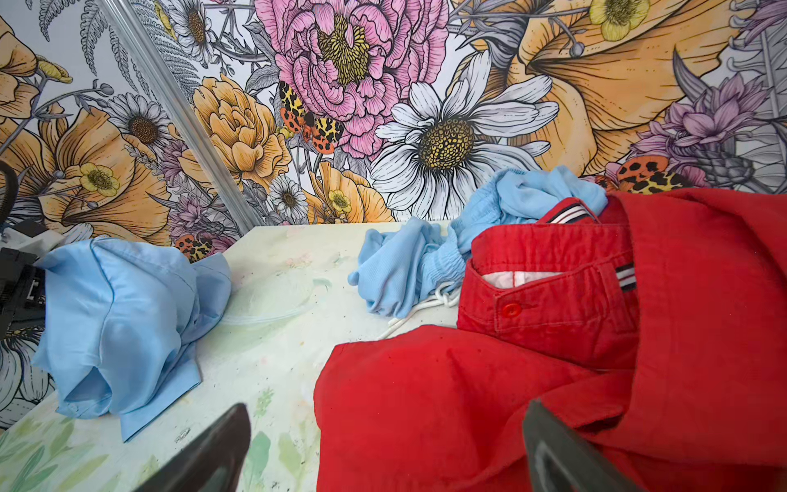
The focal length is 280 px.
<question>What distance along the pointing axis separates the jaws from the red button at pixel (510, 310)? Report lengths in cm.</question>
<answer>That'd be 12.4 centimetres.</answer>
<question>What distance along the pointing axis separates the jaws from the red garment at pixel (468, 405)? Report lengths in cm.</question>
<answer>That'd be 7.7 centimetres.</answer>
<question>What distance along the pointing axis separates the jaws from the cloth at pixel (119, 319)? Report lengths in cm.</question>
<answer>That'd be 22.8 centimetres.</answer>
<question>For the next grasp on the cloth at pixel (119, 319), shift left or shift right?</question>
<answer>Hmm, left.</answer>
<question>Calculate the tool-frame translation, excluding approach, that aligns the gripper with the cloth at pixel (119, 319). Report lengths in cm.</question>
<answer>Move the gripper 34.2 centimetres left and 13.6 centimetres down.</answer>
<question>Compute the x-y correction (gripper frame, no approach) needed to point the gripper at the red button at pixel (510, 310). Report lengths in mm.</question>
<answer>It's 106 millimetres right and 51 millimetres down.</answer>
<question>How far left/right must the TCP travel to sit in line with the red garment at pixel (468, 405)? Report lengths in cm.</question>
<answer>Around 6.4 centimetres right.</answer>
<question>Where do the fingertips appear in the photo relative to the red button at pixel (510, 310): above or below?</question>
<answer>The fingertips appear below the red button at pixel (510, 310) in the photo.</answer>
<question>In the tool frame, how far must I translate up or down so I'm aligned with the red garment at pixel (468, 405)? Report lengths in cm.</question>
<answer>Shift 9.7 centimetres down.</answer>
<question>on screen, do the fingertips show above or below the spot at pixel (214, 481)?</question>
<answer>In the frame, the fingertips are above the spot at pixel (214, 481).</answer>
